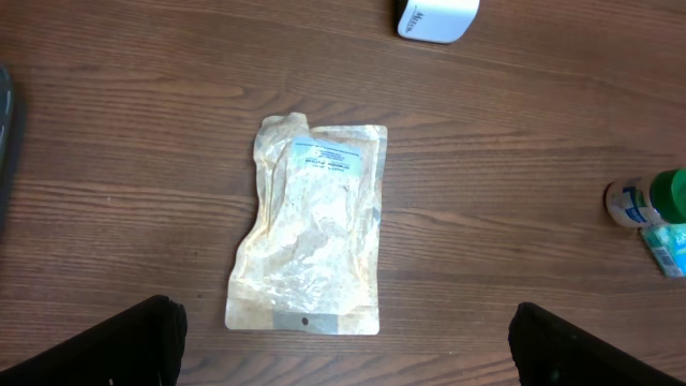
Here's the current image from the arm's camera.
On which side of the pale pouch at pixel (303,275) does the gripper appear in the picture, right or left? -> Right
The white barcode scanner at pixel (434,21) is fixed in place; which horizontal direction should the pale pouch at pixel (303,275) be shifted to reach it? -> Right
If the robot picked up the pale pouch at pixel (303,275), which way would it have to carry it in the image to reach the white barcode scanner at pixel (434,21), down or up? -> Up
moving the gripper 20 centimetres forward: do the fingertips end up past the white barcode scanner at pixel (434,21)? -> No
